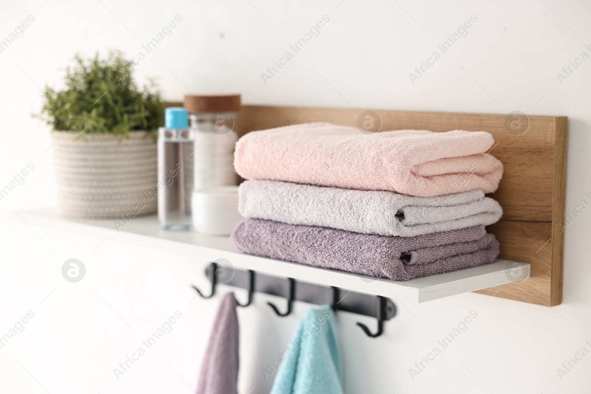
Q1. Does the clear plastic bottle have a width larger than 90 mm?
A1. no

Q2. Give your best guess for how wide the white knitted planter pot is. Tell me briefly.
A2. That'd be about 137 mm.

Q3. What is the true length of the clear plastic bottle, not its size in pixels? Tell me briefly.
A3. It measures roughly 166 mm.

Q4. Is the wooden jar lid the larger one, or is the purple folded towel at x=366, y=249? Tell me briefly.
A4. The purple folded towel is the bigger object.

Q5. What's the depth of the white knitted planter pot in this frame? Tell me briefly.
A5. The white knitted planter pot sits about 1212 mm away.

Q6. How far does the wooden jar lid lie from the point of view of this shot? Tell me briefly.
A6. The wooden jar lid sits about 1152 mm away.

